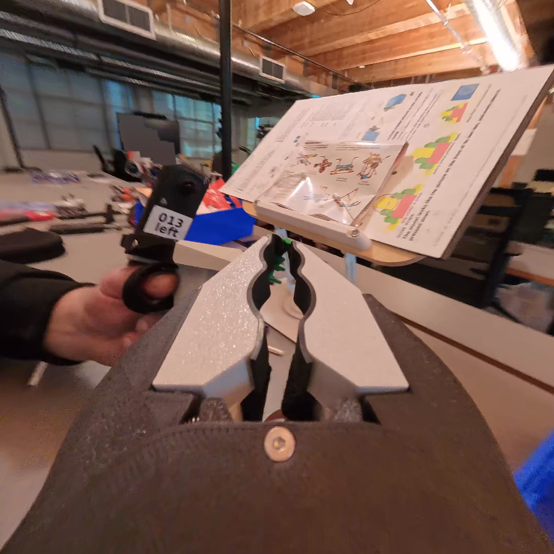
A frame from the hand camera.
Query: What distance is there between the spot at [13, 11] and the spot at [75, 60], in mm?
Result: Straight line: 997 millimetres.
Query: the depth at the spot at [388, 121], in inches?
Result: Roughly 15.0 inches from the viewpoint.
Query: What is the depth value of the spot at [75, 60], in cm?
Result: 443.0 centimetres.
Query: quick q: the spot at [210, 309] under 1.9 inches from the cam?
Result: no
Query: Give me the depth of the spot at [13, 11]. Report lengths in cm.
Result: 345.1 centimetres from the camera.
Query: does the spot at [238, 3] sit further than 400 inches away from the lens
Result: no
